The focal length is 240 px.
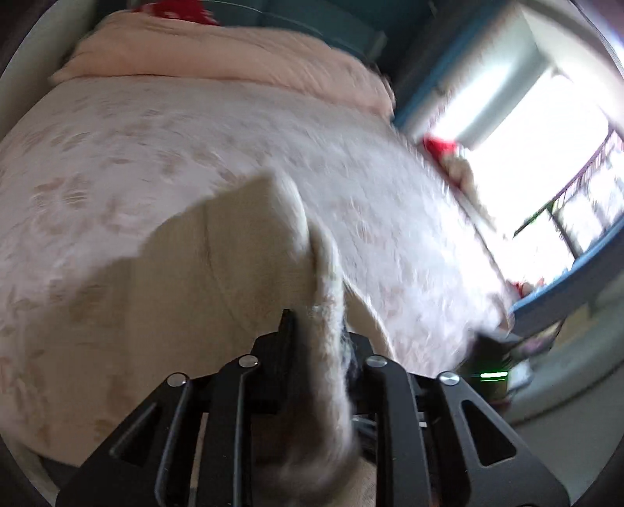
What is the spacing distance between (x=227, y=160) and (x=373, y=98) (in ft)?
4.101

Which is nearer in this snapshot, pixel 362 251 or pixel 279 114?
pixel 362 251

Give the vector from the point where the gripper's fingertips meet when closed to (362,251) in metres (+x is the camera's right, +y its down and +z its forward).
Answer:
(0.106, -0.043, 0.349)

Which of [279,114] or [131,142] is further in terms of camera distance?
[279,114]

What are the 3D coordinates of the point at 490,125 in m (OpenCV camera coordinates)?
(1.877, -1.350, 1.699)

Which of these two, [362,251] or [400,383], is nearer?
[400,383]

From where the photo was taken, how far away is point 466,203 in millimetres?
1537

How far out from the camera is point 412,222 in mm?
667

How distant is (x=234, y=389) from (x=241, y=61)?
107.2 centimetres

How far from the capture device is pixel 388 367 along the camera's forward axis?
71mm

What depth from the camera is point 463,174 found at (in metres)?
1.556

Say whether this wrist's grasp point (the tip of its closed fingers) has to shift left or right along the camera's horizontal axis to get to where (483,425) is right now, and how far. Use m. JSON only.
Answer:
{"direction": "right", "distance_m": 0.052}

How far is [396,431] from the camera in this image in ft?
0.145

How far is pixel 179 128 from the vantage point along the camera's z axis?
0.439 metres

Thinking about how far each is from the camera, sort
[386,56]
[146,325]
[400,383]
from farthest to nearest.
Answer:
[386,56] → [146,325] → [400,383]

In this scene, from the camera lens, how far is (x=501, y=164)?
1791 millimetres

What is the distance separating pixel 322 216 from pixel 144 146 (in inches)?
15.84

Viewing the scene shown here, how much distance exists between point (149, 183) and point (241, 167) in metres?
0.191

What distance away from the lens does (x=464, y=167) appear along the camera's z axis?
1532 millimetres

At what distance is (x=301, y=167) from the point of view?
556 mm

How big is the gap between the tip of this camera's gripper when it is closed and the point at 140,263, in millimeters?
244

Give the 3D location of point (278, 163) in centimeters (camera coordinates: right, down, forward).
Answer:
(-7.3, -20.9, 52.1)

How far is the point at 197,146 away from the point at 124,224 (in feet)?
0.799

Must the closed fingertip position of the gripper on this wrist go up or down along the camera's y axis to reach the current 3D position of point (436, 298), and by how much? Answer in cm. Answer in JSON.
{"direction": "down", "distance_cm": 7.0}

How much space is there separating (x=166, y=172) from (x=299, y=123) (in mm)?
507

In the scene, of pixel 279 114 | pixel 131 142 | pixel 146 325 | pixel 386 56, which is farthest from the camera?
pixel 386 56

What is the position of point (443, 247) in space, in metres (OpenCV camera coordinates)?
(0.425, -0.025, 0.687)
